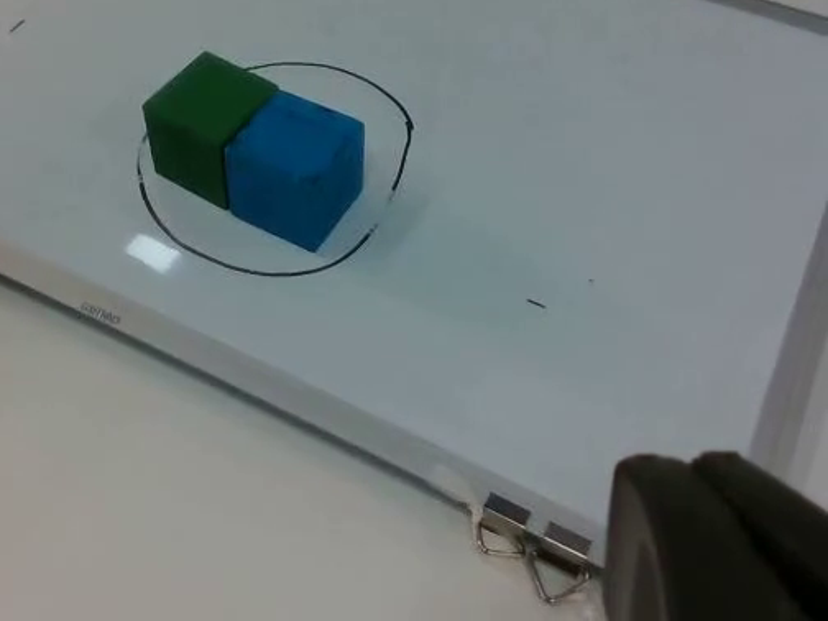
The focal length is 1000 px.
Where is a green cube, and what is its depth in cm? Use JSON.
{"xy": [194, 115], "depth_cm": 48.3}
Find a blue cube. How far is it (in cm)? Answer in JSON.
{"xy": [296, 160], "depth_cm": 46.0}
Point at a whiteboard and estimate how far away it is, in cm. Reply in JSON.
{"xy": [567, 299], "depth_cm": 46.8}
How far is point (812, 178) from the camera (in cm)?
51.7
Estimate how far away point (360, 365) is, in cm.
44.7
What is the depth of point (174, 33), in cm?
60.6
